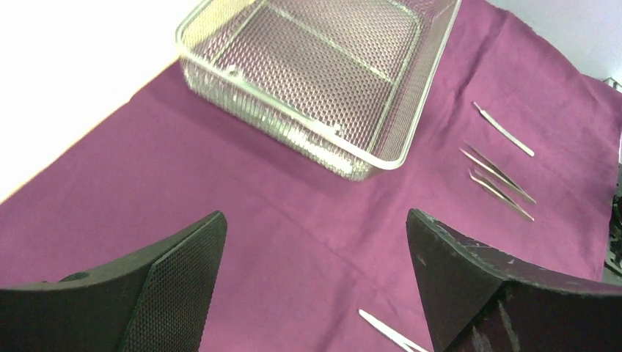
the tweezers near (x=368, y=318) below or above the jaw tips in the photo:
below
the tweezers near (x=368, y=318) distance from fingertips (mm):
217
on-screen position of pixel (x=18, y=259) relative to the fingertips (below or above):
below
